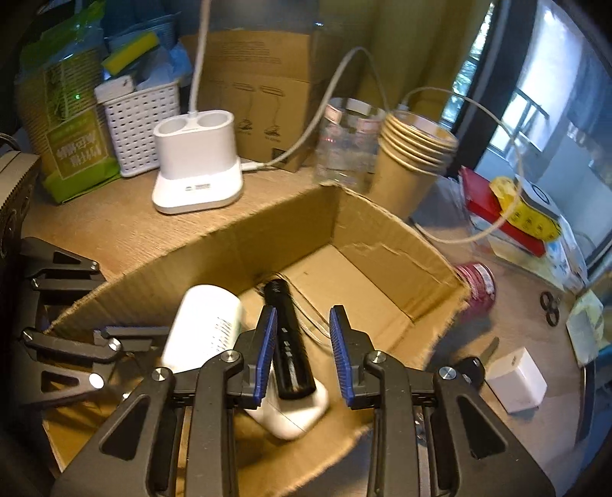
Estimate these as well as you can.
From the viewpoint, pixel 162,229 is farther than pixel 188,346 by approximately 10.8 cm.
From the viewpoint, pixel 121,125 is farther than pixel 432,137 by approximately 3.0 cm.
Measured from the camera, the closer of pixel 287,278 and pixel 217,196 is pixel 287,278.
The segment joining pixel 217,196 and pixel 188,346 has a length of 16.5 cm.
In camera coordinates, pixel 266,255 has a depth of 17.3 cm.
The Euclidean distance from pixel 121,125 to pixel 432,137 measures 32.5 cm.
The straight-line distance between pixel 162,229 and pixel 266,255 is 12.2 cm.
